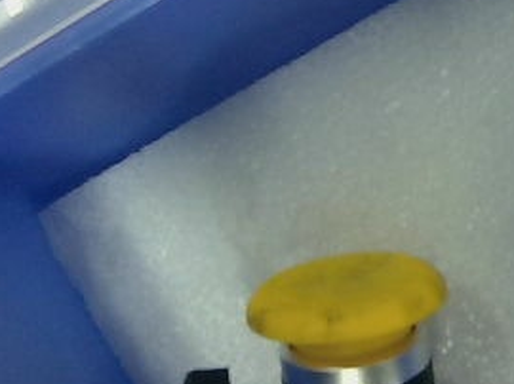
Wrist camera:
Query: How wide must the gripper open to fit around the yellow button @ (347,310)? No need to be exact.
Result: 4 cm, roughly.
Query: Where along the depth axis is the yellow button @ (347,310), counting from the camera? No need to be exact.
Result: Around 17 cm.
